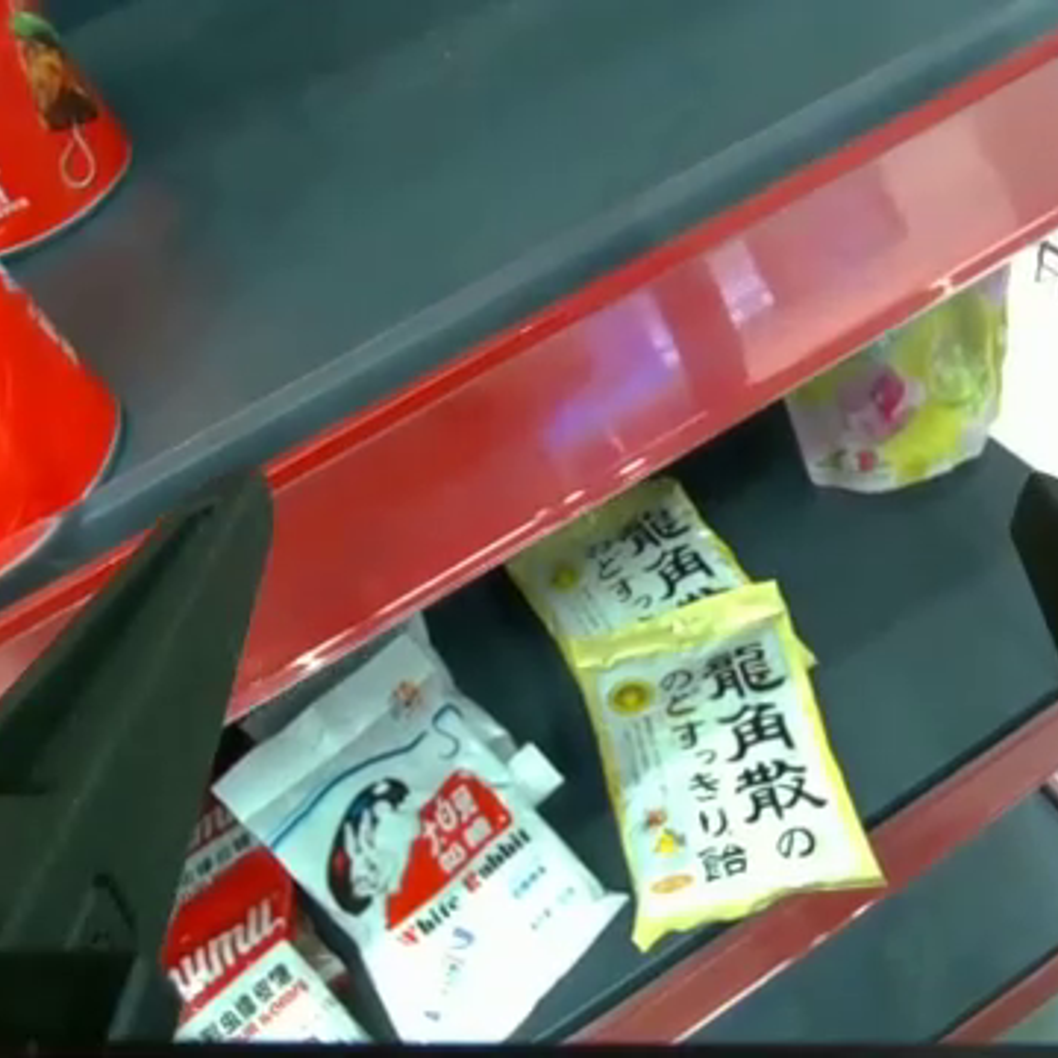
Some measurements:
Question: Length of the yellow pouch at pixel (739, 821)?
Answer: 18.3 centimeters

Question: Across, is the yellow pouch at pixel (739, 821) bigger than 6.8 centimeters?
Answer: yes

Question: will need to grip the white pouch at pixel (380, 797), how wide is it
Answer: 12.2 centimeters

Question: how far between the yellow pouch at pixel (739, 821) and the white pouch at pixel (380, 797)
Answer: 20.2 centimeters

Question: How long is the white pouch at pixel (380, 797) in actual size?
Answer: 20.7 centimeters

